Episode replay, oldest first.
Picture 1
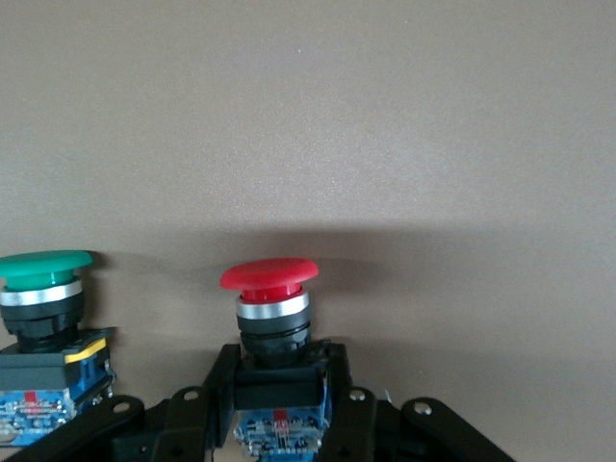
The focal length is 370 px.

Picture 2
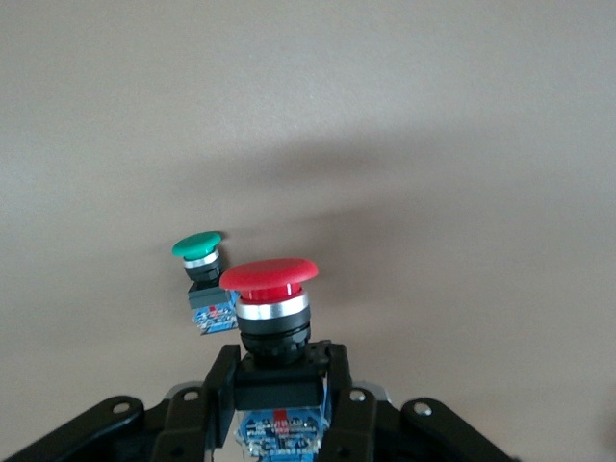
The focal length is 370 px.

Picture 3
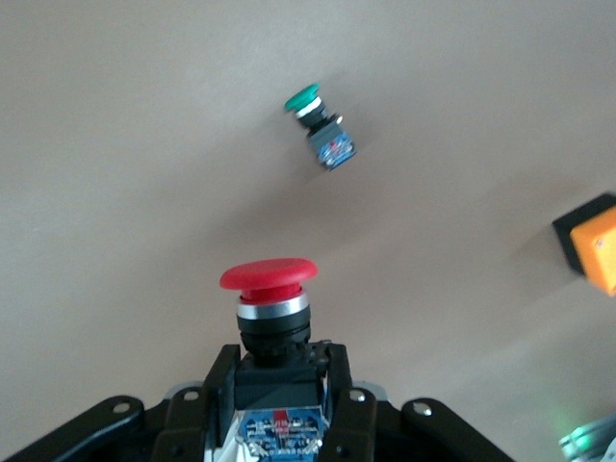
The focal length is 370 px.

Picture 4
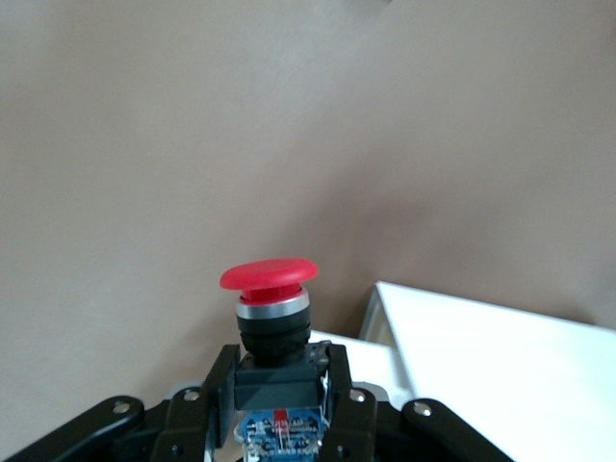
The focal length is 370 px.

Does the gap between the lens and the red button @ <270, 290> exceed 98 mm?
yes

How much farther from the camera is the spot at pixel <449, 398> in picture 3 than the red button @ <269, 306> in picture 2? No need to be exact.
379 mm

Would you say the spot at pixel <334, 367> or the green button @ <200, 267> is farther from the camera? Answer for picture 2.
the green button @ <200, 267>

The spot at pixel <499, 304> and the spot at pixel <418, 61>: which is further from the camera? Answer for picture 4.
the spot at pixel <499, 304>

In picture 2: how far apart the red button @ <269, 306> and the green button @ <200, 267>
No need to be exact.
roughly 162 mm

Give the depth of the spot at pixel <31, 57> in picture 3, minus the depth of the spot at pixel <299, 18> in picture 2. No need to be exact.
80 mm

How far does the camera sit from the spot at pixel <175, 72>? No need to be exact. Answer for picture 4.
roughly 421 mm

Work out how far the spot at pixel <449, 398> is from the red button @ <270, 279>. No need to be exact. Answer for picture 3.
roughly 486 mm

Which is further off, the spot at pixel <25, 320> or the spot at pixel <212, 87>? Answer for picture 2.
the spot at pixel <25, 320>

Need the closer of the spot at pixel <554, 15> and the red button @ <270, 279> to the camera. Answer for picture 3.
the red button @ <270, 279>

